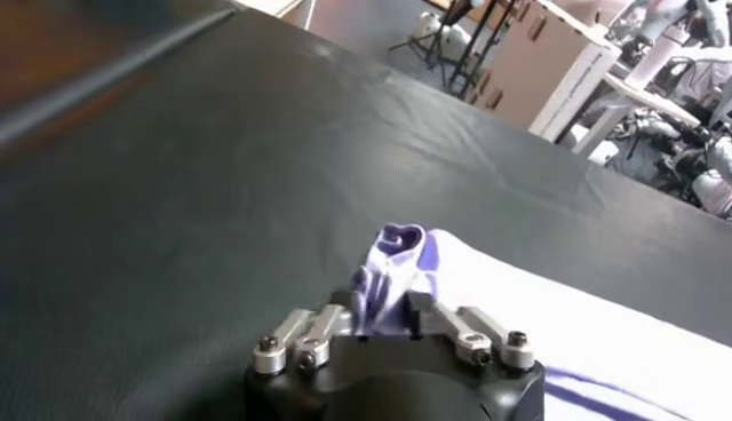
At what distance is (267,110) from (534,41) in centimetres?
135.4

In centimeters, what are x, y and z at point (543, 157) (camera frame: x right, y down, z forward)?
(20.8, -6.3, 43.8)

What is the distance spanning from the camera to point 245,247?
0.21 metres

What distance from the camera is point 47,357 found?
14.5 cm

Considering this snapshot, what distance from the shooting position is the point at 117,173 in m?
0.21

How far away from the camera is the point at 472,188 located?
341 mm

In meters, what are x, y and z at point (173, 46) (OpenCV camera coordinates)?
(-0.165, -0.141, 0.319)

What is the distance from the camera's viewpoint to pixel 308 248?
22.8 cm

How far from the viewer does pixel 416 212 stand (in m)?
0.29

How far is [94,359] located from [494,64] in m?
1.78

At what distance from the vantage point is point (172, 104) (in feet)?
0.89

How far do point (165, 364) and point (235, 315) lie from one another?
3.6 centimetres

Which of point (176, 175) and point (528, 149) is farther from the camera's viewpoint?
point (528, 149)

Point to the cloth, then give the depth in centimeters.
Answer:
[515,292], 27.3 centimeters

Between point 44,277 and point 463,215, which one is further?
point 463,215

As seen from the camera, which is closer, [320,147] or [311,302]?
[311,302]

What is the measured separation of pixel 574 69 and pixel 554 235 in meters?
1.08

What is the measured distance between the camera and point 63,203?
0.19 metres
